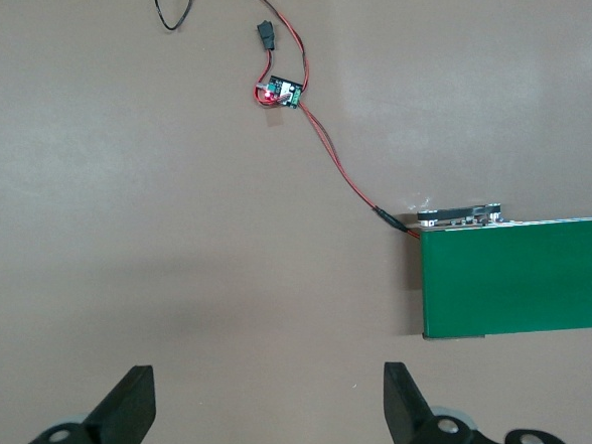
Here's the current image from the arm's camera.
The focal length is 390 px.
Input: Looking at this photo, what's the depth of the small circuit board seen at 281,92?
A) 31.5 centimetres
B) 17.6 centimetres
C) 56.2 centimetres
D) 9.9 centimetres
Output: C) 56.2 centimetres
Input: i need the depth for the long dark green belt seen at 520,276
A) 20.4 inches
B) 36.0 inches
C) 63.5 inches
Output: A) 20.4 inches
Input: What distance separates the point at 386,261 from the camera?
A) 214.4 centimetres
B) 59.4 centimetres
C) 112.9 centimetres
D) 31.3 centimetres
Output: B) 59.4 centimetres
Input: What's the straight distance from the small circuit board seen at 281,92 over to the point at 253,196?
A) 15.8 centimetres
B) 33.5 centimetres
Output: A) 15.8 centimetres
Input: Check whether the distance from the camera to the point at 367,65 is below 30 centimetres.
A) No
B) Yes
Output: A) No
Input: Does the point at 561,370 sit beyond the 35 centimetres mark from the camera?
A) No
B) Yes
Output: B) Yes
